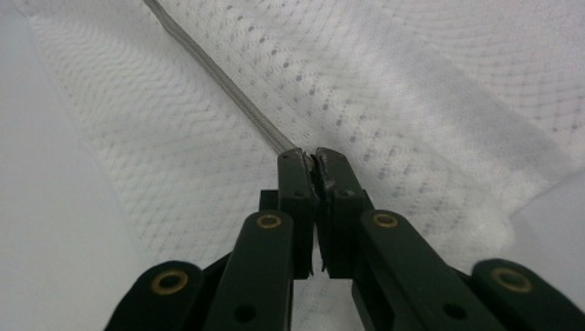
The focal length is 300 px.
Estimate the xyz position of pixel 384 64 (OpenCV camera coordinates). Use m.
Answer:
(0.043, -0.047, 0.139)

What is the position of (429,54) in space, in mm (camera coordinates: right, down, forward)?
(63, -50, 136)

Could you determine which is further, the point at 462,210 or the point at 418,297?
the point at 462,210

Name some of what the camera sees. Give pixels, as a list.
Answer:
- mesh (414,104)

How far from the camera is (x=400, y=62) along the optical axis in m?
0.137

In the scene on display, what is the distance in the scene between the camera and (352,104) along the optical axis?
13.4 centimetres

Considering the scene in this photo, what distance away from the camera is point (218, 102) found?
5.82 inches

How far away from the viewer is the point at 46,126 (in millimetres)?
170

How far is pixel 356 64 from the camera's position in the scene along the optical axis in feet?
0.466

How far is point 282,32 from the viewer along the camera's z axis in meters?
0.152

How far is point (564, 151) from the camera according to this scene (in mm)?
114

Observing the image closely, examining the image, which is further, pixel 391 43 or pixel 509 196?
pixel 391 43

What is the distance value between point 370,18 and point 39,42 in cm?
20.5

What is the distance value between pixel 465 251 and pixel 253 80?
112 mm

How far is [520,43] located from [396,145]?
0.249 ft

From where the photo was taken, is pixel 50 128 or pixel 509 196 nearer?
pixel 509 196

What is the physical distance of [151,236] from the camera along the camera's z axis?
137mm

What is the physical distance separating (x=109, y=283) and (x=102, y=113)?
0.289 ft
